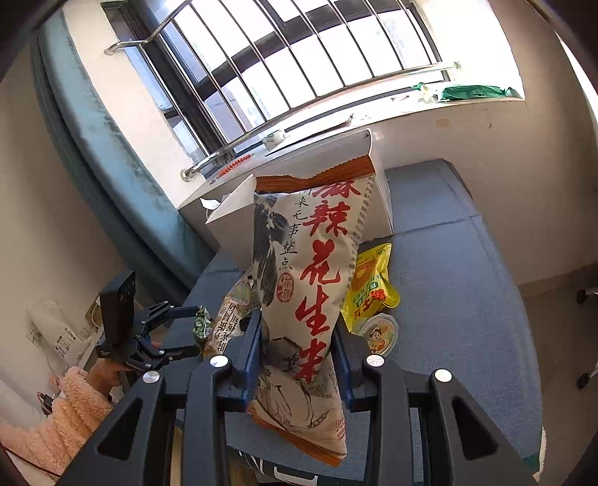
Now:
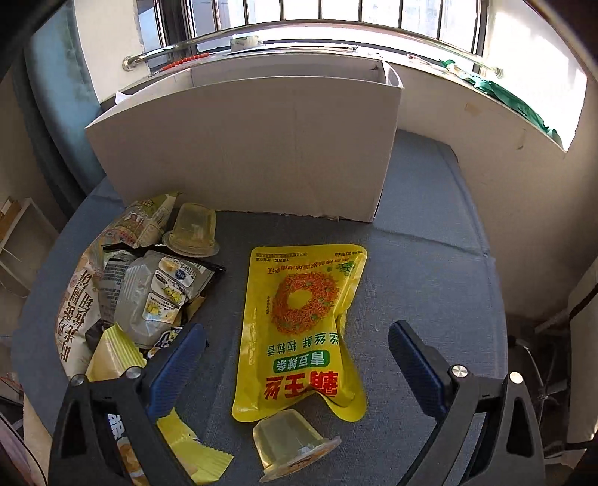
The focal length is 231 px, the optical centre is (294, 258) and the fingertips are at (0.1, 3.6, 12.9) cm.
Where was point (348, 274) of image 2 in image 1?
[381, 254]
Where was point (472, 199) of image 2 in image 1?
[463, 189]
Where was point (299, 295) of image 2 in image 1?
[361, 272]
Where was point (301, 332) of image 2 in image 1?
[365, 283]
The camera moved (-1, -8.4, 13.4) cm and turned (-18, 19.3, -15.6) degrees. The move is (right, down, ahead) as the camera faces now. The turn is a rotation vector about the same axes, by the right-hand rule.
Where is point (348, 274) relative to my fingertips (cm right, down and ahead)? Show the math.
In image 1: (381, 254)
Lens distortion: small
Without the rotation = (381, 254) rotated by (18, -19.3, 15.6) degrees = (309, 195)
Disparity in y = 195 - 274 = -79 px
Pixels from centre = 195 - 258 = -63 px
Depth = (focal length * move down - pixels from centre * move ahead) / disparity = (231 * (-8.4) - (-63) * 13.4) / (-79) = (-1940.4 - (-844.2)) / (-79) = -1096.2 / (-79) = 13.9 cm
Right of the camera = (x - centre x) * depth / focal length = (348 - 294) * 13.9 / 231 = 3.2 cm
Down from the camera = (y - centre y) * depth / focal length = (274 - 258) * 13.9 / 231 = 1.0 cm
From the fingertips = (right, down, depth) - fingertips = (3.2, 1.0, 13.9) - (0.1, 3.6, 12.9) = (3.1, -2.6, 1.0) cm
Between the fingers? no
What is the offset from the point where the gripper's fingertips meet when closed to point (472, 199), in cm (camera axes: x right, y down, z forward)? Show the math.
In image 1: (463, 189)
Lens distortion: large, but it has little effect on this depth
Without the rotation = (463, 189) rotated by (18, -19.3, 15.6) degrees = (396, 159)
Disparity in x = 396 - 472 = -76 px
Pixels from centre = 396 - 294 = 102 px
Depth = (focal length * move right - pixels from centre * move ahead) / disparity = (231 * (-1) - 102 * 13.4) / (-76) = (-231 - 1366.8) / (-76) = -1597.8 / (-76) = 21.0 cm
Right of the camera: about 21.5 cm
Down from the camera: about -7.1 cm
From the fingertips = (right, down, depth) - fingertips = (21.5, -7.1, 21.0) - (0.1, 3.6, 12.9) = (21.4, -10.7, 8.1) cm
Between the fingers? no
